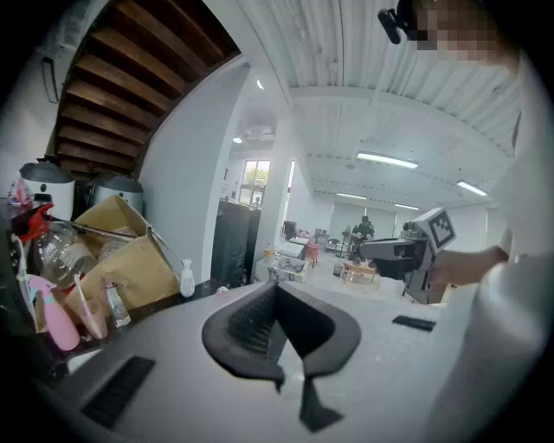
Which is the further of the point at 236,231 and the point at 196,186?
the point at 236,231

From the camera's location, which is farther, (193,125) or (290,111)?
(290,111)

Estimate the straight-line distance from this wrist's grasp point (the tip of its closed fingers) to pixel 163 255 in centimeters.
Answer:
51.9

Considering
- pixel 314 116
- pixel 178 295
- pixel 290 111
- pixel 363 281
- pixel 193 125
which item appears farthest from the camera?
pixel 363 281

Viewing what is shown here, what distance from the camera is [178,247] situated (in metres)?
0.968

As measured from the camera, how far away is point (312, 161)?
3396mm

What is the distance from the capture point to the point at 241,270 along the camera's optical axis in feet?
4.831

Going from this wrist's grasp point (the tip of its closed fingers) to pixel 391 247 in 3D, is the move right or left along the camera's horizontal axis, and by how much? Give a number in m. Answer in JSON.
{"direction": "right", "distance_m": 0.203}

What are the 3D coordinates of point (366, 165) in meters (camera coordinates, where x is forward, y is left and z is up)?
(2.906, -2.392, 1.424)

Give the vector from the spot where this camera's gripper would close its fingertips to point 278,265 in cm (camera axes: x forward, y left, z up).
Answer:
(146.7, -2.0, -52.0)

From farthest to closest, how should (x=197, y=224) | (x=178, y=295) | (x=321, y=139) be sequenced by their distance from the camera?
(x=321, y=139) > (x=197, y=224) > (x=178, y=295)

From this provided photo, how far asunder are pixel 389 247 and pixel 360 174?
4504 mm

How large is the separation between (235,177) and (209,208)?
3720 millimetres

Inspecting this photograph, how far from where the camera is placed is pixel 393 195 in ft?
11.564

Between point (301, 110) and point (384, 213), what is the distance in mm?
4222

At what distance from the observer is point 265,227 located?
1666 mm

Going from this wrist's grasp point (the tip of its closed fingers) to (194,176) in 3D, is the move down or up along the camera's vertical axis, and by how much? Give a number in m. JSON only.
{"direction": "up", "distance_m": 0.402}

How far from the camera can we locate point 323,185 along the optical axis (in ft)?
14.058

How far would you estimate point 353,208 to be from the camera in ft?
13.248

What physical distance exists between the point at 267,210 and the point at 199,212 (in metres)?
0.909

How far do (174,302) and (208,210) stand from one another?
23.98 inches

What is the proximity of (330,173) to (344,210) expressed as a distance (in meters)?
1.335

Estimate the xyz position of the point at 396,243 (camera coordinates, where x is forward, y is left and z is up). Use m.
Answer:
(0.182, -0.216, -0.043)

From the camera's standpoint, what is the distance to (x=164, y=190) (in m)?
1.091

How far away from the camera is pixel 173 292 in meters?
0.447

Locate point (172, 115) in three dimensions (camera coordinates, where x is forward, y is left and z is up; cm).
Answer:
(120.6, 140.5, 141.8)
